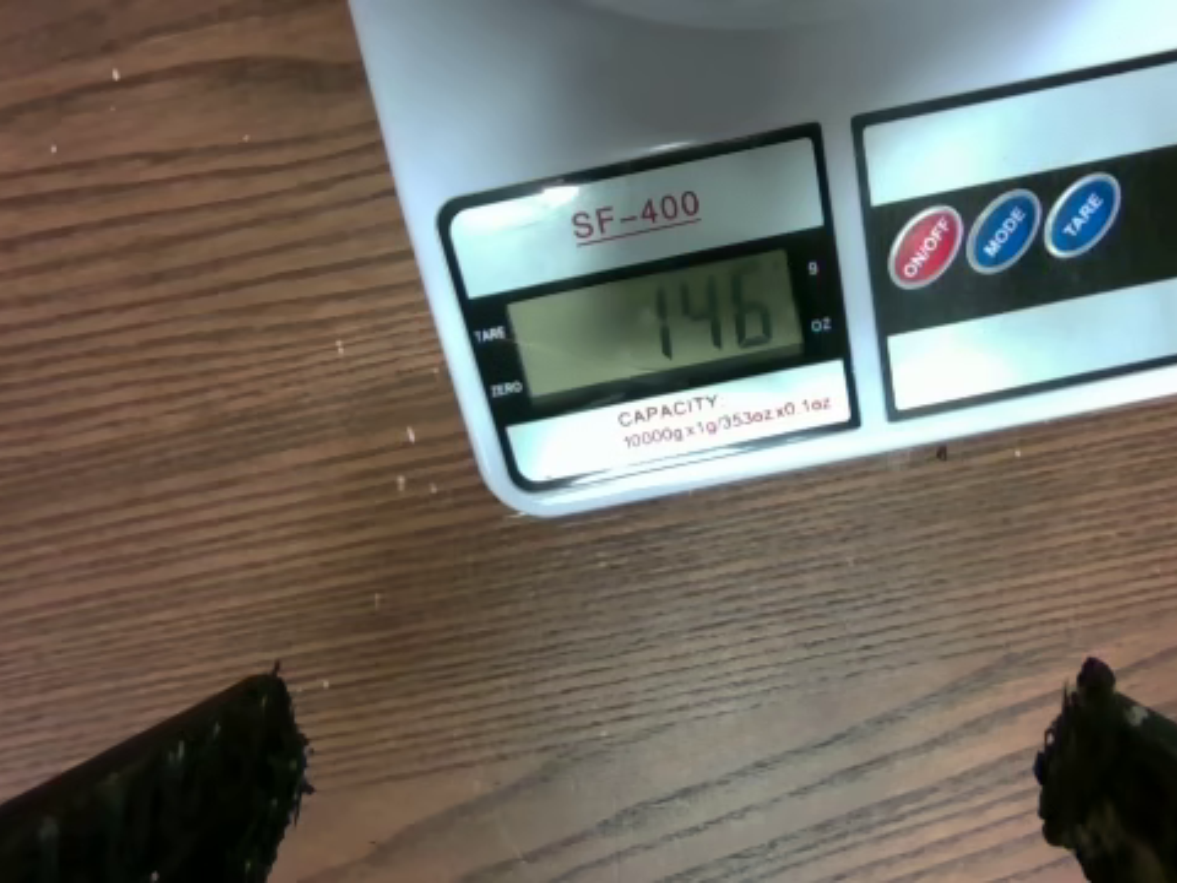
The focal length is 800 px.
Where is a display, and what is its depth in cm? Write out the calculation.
Position in the image: (707, 315)
Opposite edges: (521, 352), (794, 301)
Size in pixels = √((794 - 521)² + (352 - 301)²) = 278 px
Real size ≈ 5.1 cm
Depth = focal length × real size / size in pixels = 800 × 5.1 / 278 = 14.7 cm
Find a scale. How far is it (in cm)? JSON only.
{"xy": [822, 231], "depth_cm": 14.2}
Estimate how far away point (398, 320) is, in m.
0.163
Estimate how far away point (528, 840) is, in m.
0.189
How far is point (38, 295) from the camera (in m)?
0.161
